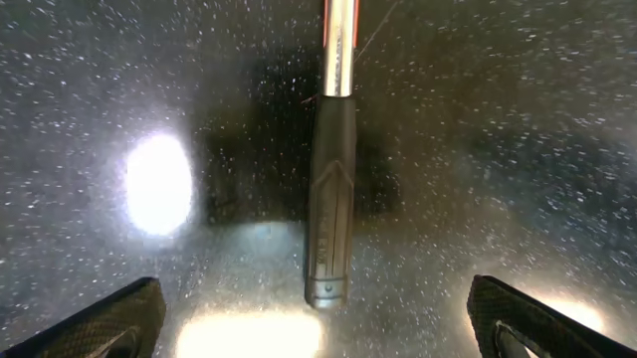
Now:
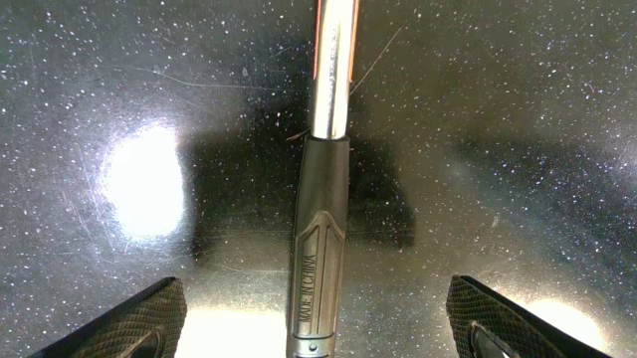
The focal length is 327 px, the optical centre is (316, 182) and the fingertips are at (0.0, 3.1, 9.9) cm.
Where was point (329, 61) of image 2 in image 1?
[336, 31]
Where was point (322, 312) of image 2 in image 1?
[336, 255]
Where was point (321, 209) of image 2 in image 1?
[333, 158]
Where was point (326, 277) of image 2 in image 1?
[339, 222]
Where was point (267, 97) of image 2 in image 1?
[283, 66]
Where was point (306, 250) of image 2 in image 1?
[321, 197]
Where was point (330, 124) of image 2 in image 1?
[339, 83]
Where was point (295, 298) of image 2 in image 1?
[312, 243]
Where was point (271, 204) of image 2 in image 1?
[288, 161]
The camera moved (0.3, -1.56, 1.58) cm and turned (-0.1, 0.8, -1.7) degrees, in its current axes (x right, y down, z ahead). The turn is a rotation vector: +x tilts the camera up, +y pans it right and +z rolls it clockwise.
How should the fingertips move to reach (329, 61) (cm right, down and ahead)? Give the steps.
Same point in image 1: (336, 31)
Lens distortion: small
Corrected for the turn = (336, 31) rotated by (0.1, -0.8, 1.7) degrees = (336, 31)
Disparity in y = 31 - 61 = -30 px
Pixels from centre = 31 - 182 = -151 px
Depth = (focal length * move down - pixels from centre * move ahead) / disparity = (327 * (-1.56) - (-151) * 1.58) / (-30) = (-510.12 - (-238.58)) / (-30) = -271.54 / (-30) = 9.1 cm
Right of the camera = (x - centre x) * depth / focal length = (329 - 316) * 9.1 / 327 = 0.4 cm
Down from the camera = (y - centre y) * depth / focal length = (61 - 182) * 9.1 / 327 = -3.4 cm
From the fingertips = (right, down, depth) - fingertips = (0.4, -3.4, 9.1) - (0.0, 3.1, 9.9) = (0.4, -6.5, -0.8) cm
Between the fingers? no
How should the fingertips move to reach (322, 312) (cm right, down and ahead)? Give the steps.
Same point in image 1: (336, 255)
Lens distortion: small
Corrected for the turn = (336, 255) rotated by (0.1, -0.8, 1.7) degrees = (329, 255)
Disparity in y = 255 - 312 = -57 px
Pixels from centre = 255 - 182 = 73 px
Depth = (focal length * move down - pixels from centre * move ahead) / disparity = (327 * (-1.56) - 73 * 1.58) / (-57) = (-510.12 - 115.34) / (-57) = -625.46 / (-57) = 11.0 cm
Right of the camera = (x - centre x) * depth / focal length = (322 - 316) * 11.0 / 327 = 0.2 cm
Down from the camera = (y - centre y) * depth / focal length = (312 - 182) * 11.0 / 327 = 4.4 cm
From the fingertips = (right, down, depth) - fingertips = (0.2, 4.4, 11.0) - (0.0, 3.1, 9.9) = (0.2, 1.3, 1.1) cm
Between the fingers? maybe
